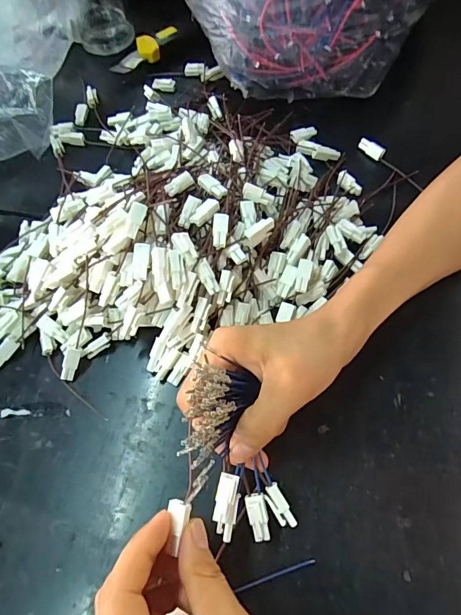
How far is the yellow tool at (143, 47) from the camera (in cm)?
46.2
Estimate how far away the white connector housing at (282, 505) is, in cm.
24.1
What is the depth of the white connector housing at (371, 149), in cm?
39.0
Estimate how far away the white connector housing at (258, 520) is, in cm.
23.9
